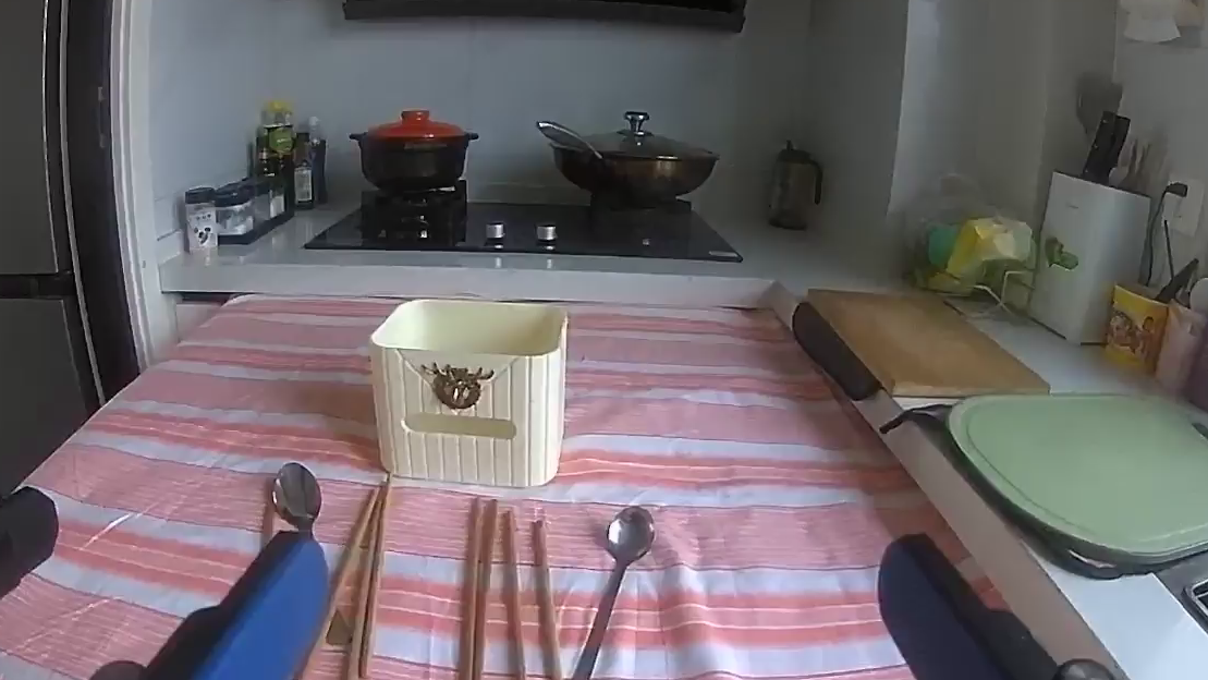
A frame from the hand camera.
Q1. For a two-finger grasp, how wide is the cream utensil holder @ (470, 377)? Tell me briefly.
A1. 0.158 meters, roughly.

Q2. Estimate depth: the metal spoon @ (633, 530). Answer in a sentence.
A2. It's roughly 0.496 meters from the lens.

